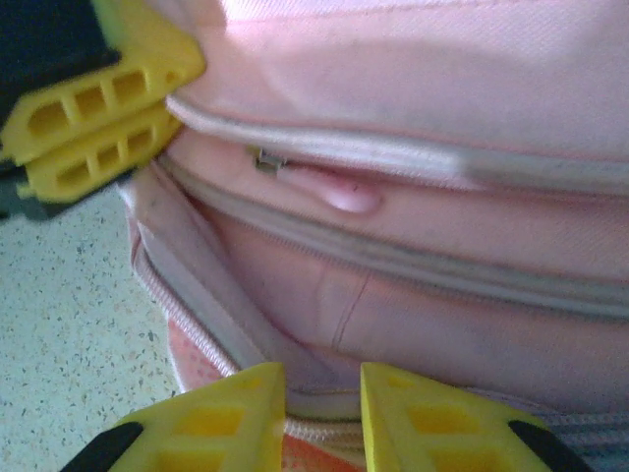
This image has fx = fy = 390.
whether the spot at pixel <104, 267> is farther from the viewer than the spot at pixel <160, 92>
True or false? true
Tell me the distance from the camera to the spot at pixel <54, 390>. Answer in a sentence. That's 0.201 metres.
At which pixel can you see the bag, and how far away, in m? Not visible? Then just say 'skip'. <442, 257>, 0.122 metres
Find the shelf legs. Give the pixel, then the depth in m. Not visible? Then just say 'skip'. skip
